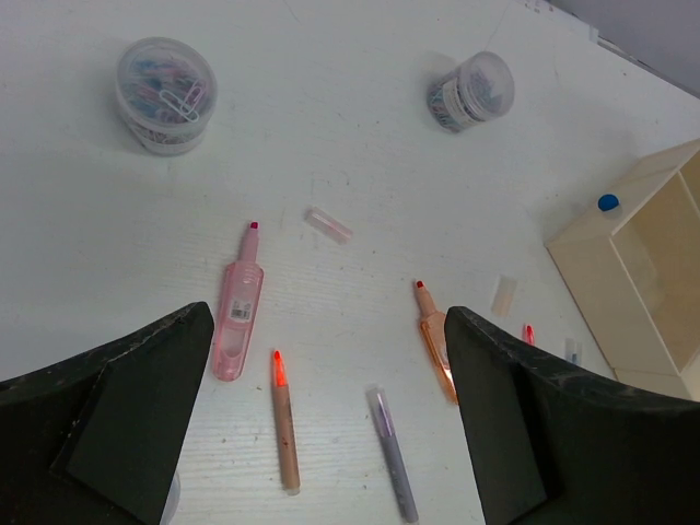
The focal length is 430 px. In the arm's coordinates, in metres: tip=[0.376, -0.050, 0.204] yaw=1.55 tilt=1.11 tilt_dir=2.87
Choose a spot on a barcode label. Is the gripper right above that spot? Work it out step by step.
Barcode label: pixel (242, 308)
Spot straight below the gripper: (227, 327)
Gap right in the image ≈ 0.009 m
Gap up in the image ≈ 0.013 m
Image right, in the arm's axes = (cos(yaw), sin(yaw)) = (cos(1.55), sin(1.55)) = (0.021, 1.000)
Image up, in the arm's axes = (-sin(yaw), cos(yaw)) = (-1.000, 0.021)
Move = gap right × image right + gap up × image up = 0.009 × (0.021, 1.000) + 0.013 × (-1.000, 0.021) = (-0.013, 0.009) m
Target = tip + move = (0.376, -0.050) + (-0.013, 0.009) = (0.363, -0.041) m
Length of the move = √((-0.013)² + 0.009²) = 0.016 m
Lined up (within 0.02 m)? 0.016 < 0.02, so yes
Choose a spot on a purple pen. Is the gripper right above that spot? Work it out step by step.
Purple pen: pixel (375, 394)
Spot straight below the gripper: (227, 327)
Gap right in the image ≈ 0.123 m
Gap up in the image ≈ -0.052 m
Image right, in the arm's axes = (cos(yaw), sin(yaw)) = (cos(1.55), sin(1.55)) = (0.021, 1.000)
Image up, in the arm's axes = (-sin(yaw), cos(yaw)) = (-1.000, 0.021)
Move = gap right × image right + gap up × image up = 0.123 × (0.021, 1.000) + (-0.052) × (-1.000, 0.021) = (0.055, 0.122) m
Target = tip + move = (0.376, -0.050) + (0.055, 0.122) = (0.431, 0.072) m
Length of the move = √(0.055² + 0.122²) = 0.134 m
Lined up (within 0.02 m)? 0.134 ≥ 0.02, so no
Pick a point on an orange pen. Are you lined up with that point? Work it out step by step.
Orange pen: pixel (431, 325)
Spot straight below the gripper: (227, 327)
Gap right in the image ≈ 0.175 m
Gap up in the image ≈ 0.004 m
Image right, in the arm's axes = (cos(yaw), sin(yaw)) = (cos(1.55), sin(1.55)) = (0.021, 1.000)
Image up, in the arm's axes = (-sin(yaw), cos(yaw)) = (-1.000, 0.021)
Move = gap right × image right + gap up × image up = 0.175 × (0.021, 1.000) + 0.004 × (-1.000, 0.021) = (0.000, 0.175) m
Target = tip + move = (0.376, -0.050) + (0.000, 0.175) = (0.376, 0.125) m
Length of the move = √(0.000² + 0.175²) = 0.175 m
Lined up (within 0.02 m)? 0.175 ≥ 0.02, so no
